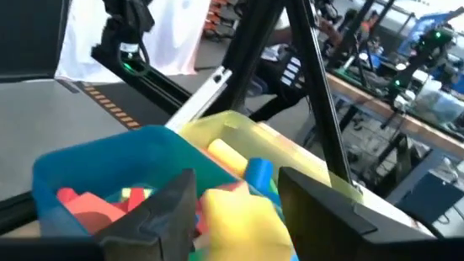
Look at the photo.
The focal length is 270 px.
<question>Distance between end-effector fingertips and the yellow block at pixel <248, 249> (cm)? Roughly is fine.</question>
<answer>Approximately 3 centimeters.</answer>
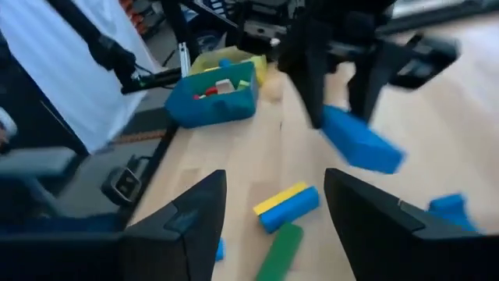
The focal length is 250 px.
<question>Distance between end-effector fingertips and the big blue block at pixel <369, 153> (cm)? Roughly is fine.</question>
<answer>Approximately 6 centimeters.</answer>
